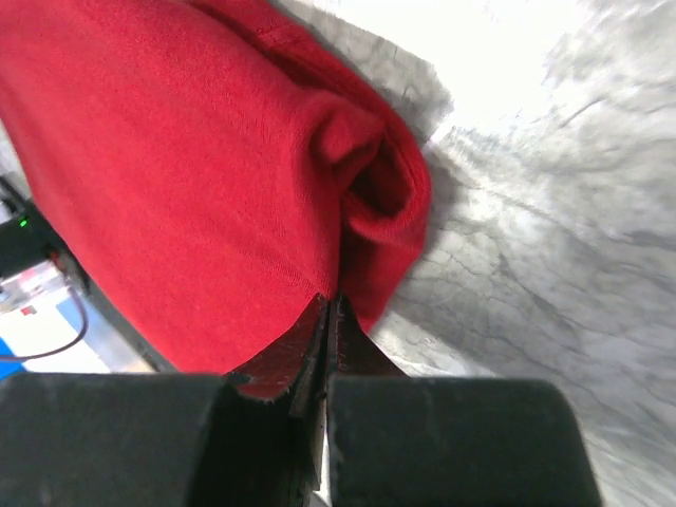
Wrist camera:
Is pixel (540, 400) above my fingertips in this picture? no
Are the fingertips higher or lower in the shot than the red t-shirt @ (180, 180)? lower
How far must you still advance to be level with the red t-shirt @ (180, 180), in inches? 1.7
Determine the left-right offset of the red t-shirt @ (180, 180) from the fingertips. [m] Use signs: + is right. -0.061
